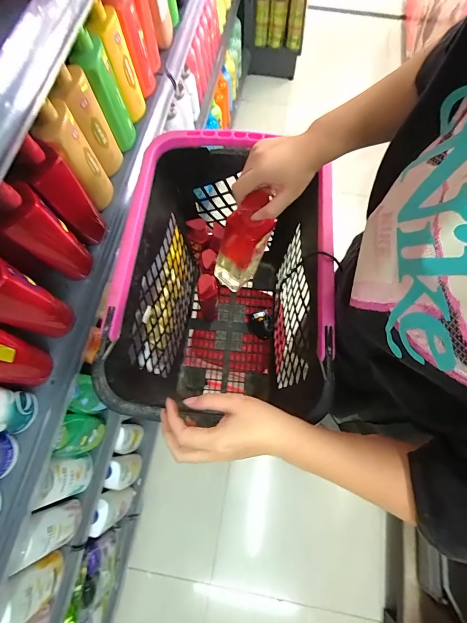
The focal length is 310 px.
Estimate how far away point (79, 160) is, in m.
0.591
